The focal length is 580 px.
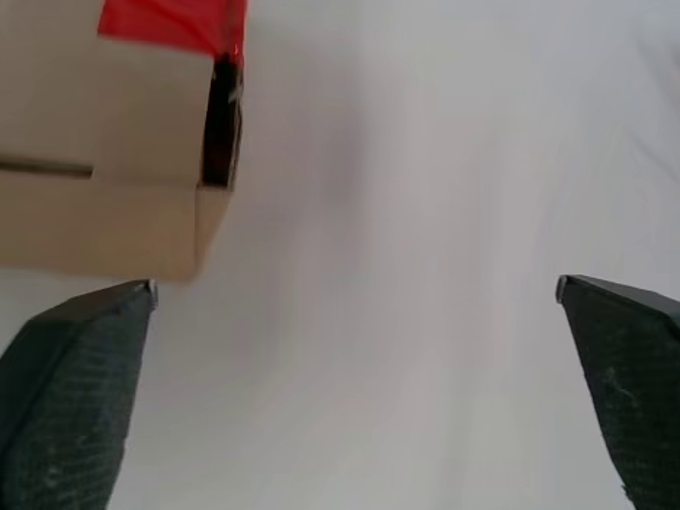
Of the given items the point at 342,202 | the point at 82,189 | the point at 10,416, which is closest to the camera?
the point at 10,416

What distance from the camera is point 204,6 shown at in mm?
189

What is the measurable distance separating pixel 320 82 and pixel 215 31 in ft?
0.28

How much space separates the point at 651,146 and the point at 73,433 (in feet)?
1.02

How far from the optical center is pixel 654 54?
33.7 cm

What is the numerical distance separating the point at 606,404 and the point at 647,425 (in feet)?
0.03

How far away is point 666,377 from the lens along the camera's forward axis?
2.82 inches

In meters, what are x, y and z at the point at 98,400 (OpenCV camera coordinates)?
(-0.032, 0.019, 0.075)

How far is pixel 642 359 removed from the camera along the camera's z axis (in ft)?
0.25

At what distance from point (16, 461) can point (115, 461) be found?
0.03 metres

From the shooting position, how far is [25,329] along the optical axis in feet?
0.23

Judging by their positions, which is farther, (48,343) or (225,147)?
(225,147)

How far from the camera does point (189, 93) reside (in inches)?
6.70

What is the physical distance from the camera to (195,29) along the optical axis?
18.3 cm

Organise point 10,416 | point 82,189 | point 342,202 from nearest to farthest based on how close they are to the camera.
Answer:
point 10,416 < point 82,189 < point 342,202

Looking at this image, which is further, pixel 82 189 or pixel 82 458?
pixel 82 189

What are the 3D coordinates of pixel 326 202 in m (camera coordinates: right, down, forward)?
(-0.006, -0.021, 0.232)

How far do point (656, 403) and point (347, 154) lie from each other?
7.40 inches

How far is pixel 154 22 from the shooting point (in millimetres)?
181

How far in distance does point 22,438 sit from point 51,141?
0.378ft

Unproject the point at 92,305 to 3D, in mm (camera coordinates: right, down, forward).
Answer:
(-35, 7, 81)

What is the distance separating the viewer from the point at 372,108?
263 millimetres
